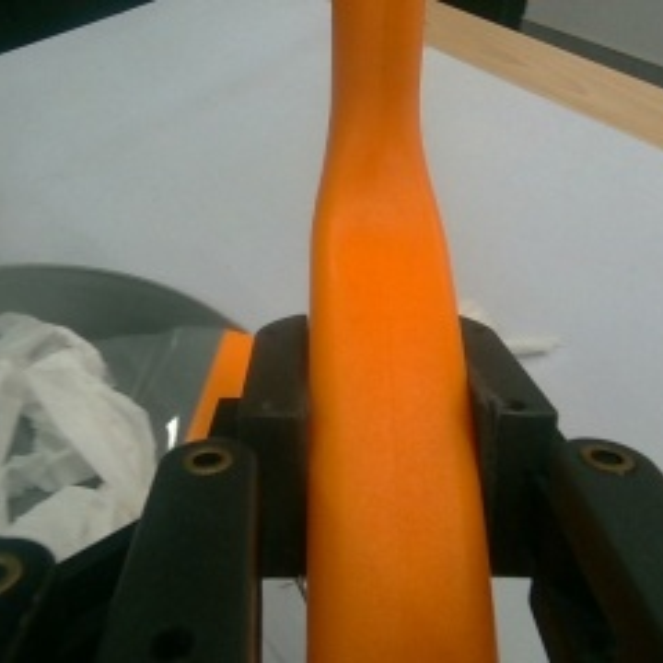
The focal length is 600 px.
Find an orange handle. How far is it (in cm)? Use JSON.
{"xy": [401, 589], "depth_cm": 6.9}
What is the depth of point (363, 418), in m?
0.082
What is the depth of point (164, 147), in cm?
33.0
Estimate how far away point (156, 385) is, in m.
0.227
